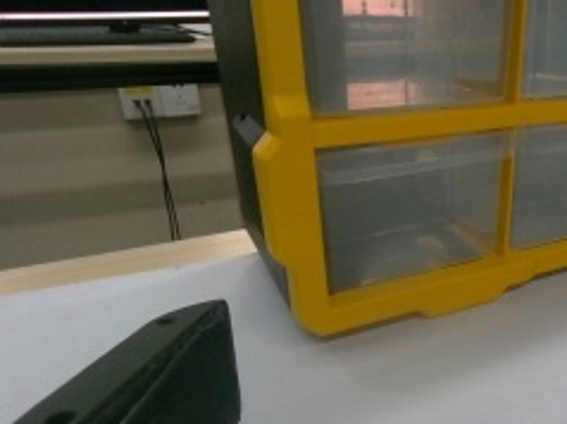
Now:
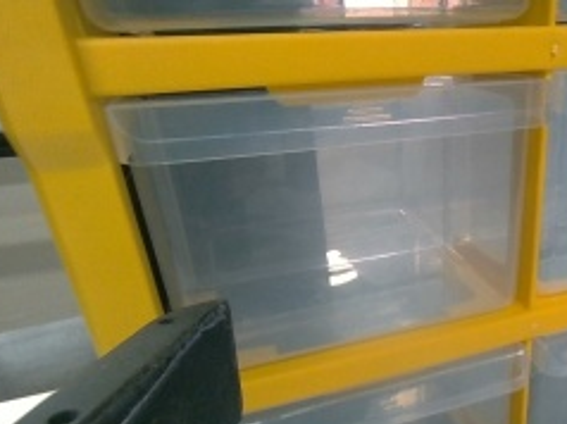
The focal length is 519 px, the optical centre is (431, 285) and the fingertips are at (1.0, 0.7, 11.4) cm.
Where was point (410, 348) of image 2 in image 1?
[438, 118]
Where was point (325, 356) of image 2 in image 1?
[382, 115]
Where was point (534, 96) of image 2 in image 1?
out of view
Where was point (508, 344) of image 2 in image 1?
[501, 127]
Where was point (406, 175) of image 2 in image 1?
out of view
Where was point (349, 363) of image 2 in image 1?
[398, 121]
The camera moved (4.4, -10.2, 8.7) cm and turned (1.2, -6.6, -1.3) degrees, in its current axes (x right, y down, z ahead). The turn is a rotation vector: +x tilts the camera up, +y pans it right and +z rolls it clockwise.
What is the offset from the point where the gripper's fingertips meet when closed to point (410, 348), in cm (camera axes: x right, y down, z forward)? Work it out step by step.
Same point in image 1: (438, 118)
Lens distortion: small
With the camera's turn undone = (438, 118) rotated by (-1.2, 6.6, 1.3) degrees = (502, 129)
Parallax in y = 129 - 348 = -219 px
Pixels from centre = 129 - 285 = -156 px
Depth = (focal length · move down - pixels from centre · move ahead) / parallax = (519 · (-10.2) - (-156) · 8.7) / (-219) = (-5293.8 - (-1357.2)) / (-219) = -3936.6 / (-219) = 18.0 cm
Right of the camera = (x - centre x) · depth / focal length = (410 - 431) · 18.0 / 519 = -0.7 cm
Down from the camera = (y - centre y) · depth / focal length = (348 - 285) · 18.0 / 519 = 2.2 cm
From the fingertips = (right, down, depth) - fingertips = (-0.7, 2.2, 18.0) - (1.0, 0.7, 11.4) = (-1.7, 1.5, 6.6) cm
Would the fingertips close on that exact spot? no
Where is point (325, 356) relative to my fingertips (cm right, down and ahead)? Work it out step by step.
Same point in image 1: (382, 115)
Lens distortion: small
With the camera's turn undone = (382, 115) rotated by (-1.2, 6.6, 1.3) degrees = (446, 127)
Parallax in y = 127 - 356 = -229 px
Pixels from centre = 127 - 285 = -158 px
Depth = (focal length · move down - pixels from centre · move ahead) / parallax = (519 · (-10.2) - (-158) · 8.7) / (-229) = (-5293.8 - (-1374.6)) / (-229) = -3919.2 / (-229) = 17.1 cm
Right of the camera = (x - centre x) · depth / focal length = (325 - 431) · 17.1 / 519 = -3.5 cm
Down from the camera = (y - centre y) · depth / focal length = (356 - 285) · 17.1 / 519 = 2.3 cm
From the fingertips = (right, down, depth) - fingertips = (-3.5, 2.3, 17.1) - (1.0, 0.7, 11.4) = (-4.5, 1.6, 5.7) cm
Would the fingertips close on that exact spot? no
